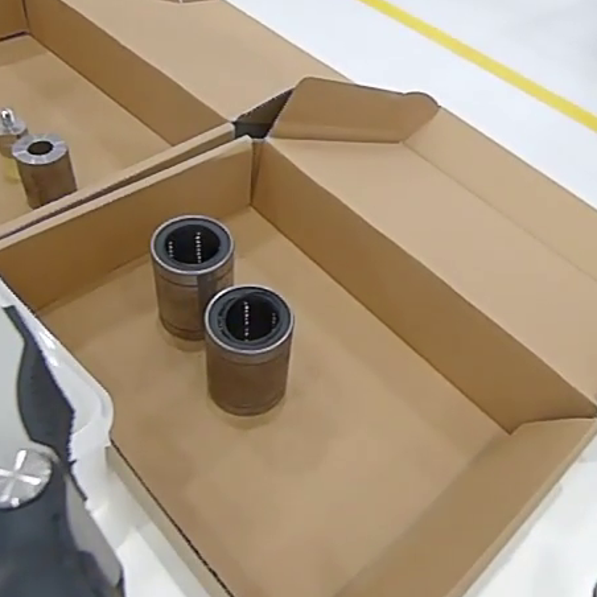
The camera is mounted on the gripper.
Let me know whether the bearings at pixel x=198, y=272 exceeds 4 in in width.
no

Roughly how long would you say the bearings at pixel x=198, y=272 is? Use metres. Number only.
0.087

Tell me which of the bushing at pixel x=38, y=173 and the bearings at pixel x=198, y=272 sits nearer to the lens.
bearings

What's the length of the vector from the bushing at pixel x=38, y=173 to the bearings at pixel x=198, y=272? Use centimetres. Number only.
17.3

